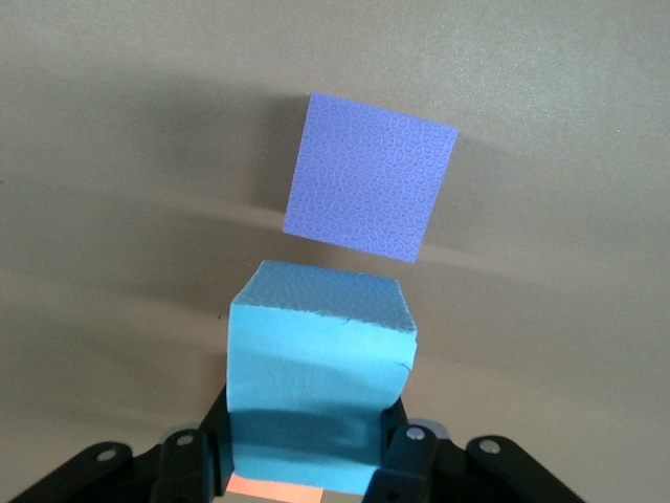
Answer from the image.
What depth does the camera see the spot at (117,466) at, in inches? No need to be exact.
Roughly 4 in.

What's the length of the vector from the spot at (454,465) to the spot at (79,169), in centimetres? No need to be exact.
About 24 cm.

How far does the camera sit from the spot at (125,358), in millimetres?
276 mm.

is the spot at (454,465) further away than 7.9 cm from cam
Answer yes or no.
Yes.

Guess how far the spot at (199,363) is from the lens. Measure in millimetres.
Estimated at 274 mm.

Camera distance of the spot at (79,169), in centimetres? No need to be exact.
About 23 cm from the camera.

